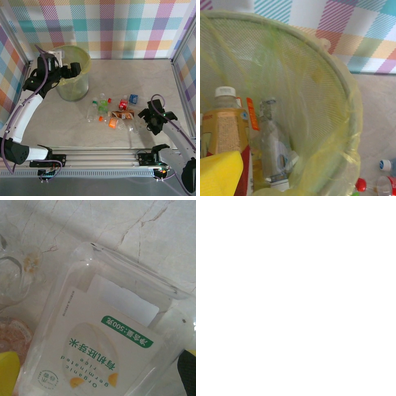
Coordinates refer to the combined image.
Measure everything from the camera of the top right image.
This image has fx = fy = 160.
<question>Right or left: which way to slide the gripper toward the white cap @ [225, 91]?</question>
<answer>left</answer>
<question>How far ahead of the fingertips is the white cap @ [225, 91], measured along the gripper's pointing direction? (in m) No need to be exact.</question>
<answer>~0.18 m</answer>
